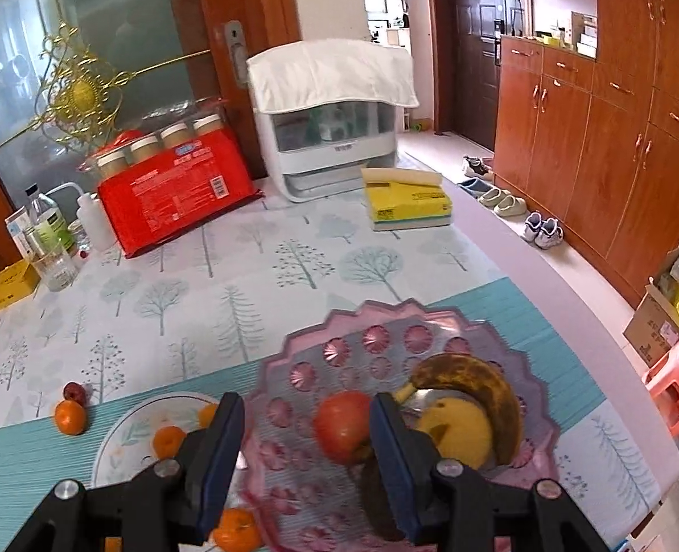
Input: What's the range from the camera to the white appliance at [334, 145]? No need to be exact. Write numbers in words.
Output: fifty-nine centimetres
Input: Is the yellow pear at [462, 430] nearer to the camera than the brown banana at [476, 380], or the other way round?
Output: the yellow pear
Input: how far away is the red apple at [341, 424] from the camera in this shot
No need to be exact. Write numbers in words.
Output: twenty-six centimetres
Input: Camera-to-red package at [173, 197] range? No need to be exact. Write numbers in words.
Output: fifty-seven centimetres
